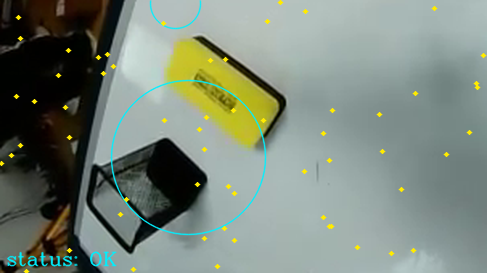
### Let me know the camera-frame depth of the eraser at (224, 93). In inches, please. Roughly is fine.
Approximately 11 inches.

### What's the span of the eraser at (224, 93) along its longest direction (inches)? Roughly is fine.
I'd put the eraser at (224, 93) at 4 inches.

